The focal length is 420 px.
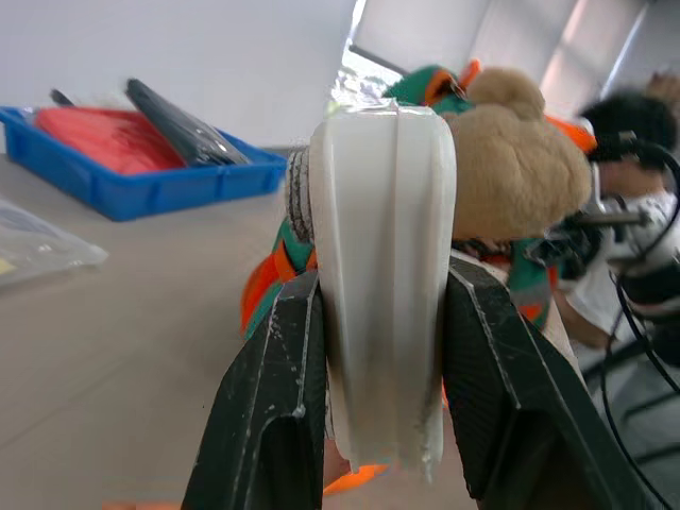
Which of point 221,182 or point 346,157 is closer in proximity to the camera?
point 346,157

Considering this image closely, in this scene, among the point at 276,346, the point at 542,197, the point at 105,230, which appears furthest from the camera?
the point at 105,230

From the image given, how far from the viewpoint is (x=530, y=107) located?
0.198 m

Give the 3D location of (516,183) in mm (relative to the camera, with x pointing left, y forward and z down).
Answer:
(-73, 173, -30)

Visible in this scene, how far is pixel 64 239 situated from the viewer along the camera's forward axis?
1.397 feet

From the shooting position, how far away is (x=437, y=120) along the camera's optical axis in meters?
0.081

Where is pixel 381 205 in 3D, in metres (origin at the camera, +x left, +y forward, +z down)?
(-0.008, 0.078, -0.009)

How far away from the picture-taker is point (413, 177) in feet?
0.255

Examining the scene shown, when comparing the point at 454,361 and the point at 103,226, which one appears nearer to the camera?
the point at 454,361

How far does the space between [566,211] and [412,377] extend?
0.139 m

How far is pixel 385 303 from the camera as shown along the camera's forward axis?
81 mm

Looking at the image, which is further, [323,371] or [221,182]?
[221,182]

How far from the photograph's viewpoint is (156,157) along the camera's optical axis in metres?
0.586

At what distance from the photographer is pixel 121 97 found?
2.101 ft

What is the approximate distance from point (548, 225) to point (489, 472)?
0.491 feet

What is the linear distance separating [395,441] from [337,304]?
0.121 feet

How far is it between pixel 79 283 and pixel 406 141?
389 millimetres

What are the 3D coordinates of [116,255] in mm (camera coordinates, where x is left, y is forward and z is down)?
(234, 437, -1)

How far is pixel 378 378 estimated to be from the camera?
0.086 meters

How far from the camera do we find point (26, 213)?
0.455 meters

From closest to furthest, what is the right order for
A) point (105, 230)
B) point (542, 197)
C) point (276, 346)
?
point (276, 346) < point (542, 197) < point (105, 230)

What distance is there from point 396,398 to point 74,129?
0.611m

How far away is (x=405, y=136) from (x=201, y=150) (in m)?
0.555
